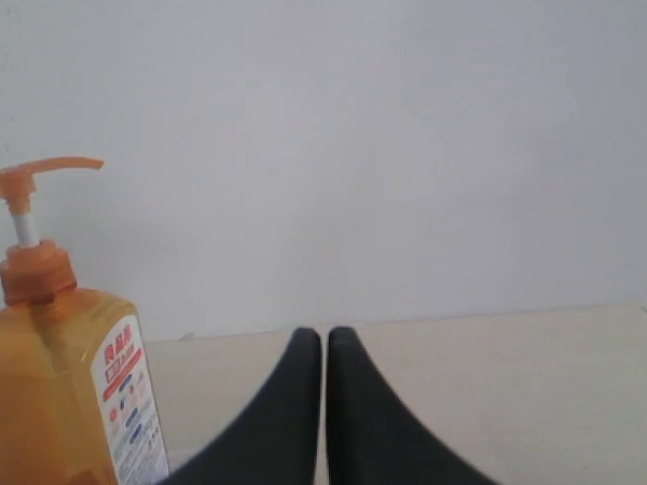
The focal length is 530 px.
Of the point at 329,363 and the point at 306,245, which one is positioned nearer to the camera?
the point at 329,363

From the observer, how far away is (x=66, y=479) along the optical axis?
0.299 m

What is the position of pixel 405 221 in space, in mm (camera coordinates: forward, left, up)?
(658, -103, 26)

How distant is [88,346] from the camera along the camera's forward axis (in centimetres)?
28.5

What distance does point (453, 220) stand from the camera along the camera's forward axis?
25.84 inches

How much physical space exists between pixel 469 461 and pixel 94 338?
322 mm

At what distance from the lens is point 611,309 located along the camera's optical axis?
0.692m

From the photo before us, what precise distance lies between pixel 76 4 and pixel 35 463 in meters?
0.481

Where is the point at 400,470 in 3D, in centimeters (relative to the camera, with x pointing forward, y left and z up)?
(6.7, -0.9, -2.8)

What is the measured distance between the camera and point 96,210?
664 mm

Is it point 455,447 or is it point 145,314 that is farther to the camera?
point 145,314

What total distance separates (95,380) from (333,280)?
425 millimetres

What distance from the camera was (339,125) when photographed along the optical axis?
61.7cm

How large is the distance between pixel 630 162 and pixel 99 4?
2.058 ft

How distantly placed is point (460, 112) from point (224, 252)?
336 millimetres

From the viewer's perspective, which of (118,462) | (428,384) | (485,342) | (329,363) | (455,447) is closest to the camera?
(329,363)

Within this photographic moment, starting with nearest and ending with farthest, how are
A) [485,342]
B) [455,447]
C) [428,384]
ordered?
1. [455,447]
2. [428,384]
3. [485,342]

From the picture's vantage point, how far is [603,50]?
581mm

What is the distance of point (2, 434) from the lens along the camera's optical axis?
0.942ft

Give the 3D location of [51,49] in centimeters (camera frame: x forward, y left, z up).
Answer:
(59.3, 30.3, 21.6)

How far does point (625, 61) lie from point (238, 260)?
0.507 m

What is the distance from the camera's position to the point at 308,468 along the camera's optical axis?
0.068 meters

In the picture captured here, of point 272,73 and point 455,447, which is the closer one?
point 455,447
